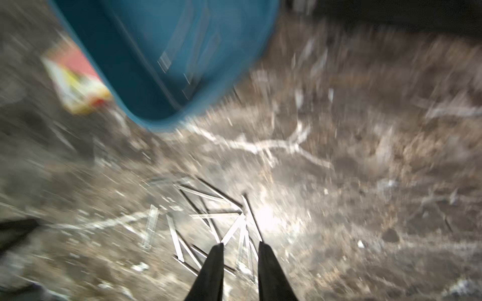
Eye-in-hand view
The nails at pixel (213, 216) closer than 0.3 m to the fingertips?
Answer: yes
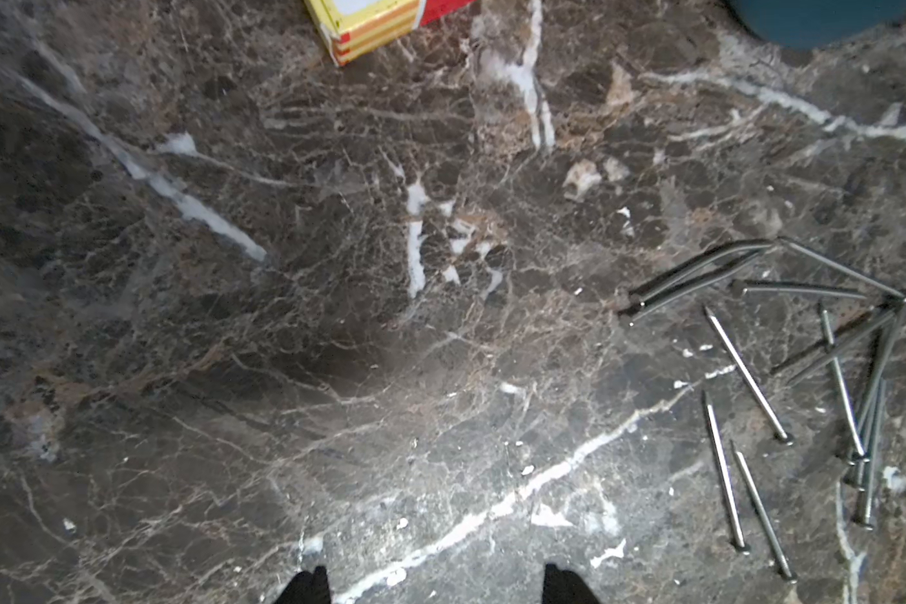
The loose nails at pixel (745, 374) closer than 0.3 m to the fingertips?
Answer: yes
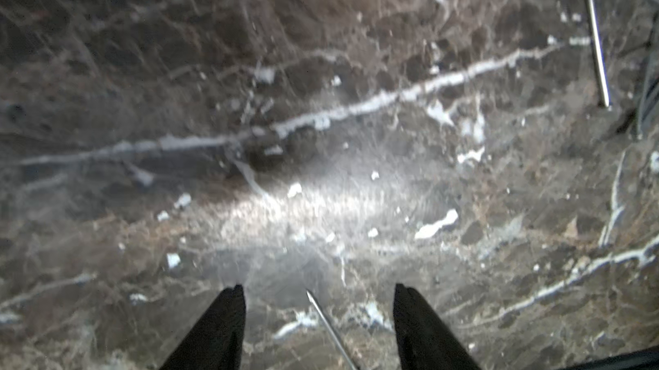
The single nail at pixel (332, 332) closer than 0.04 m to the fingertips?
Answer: no
